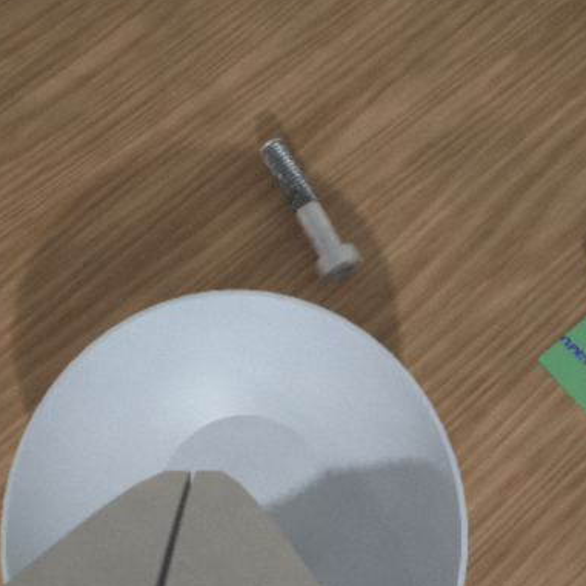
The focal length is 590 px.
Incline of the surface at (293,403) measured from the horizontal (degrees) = 32
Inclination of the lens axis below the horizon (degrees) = 72
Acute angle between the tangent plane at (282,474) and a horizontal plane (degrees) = 0
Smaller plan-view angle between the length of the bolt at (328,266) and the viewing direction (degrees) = 25
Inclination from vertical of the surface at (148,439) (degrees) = 57
